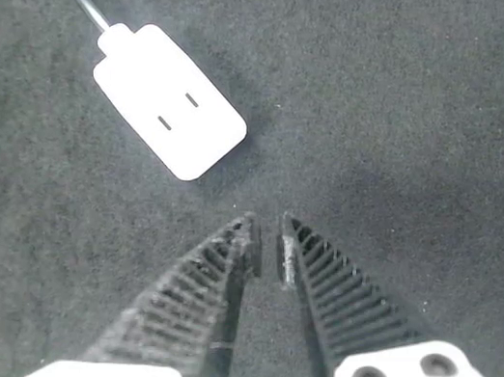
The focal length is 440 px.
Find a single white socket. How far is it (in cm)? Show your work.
Pixel: (172, 114)
Opposite edges: (95, 82), (158, 27)
Size in the image = sqrt((158 - 95)^2 + (82 - 27)^2) = 84 px
Actual size: about 2.9 cm
Distance from the camera = focal length * actual size / size in the image = 440 * 2.9 / 84 = 15.2 cm
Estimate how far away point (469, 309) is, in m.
0.184
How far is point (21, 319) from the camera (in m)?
0.165
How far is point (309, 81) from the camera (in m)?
0.174
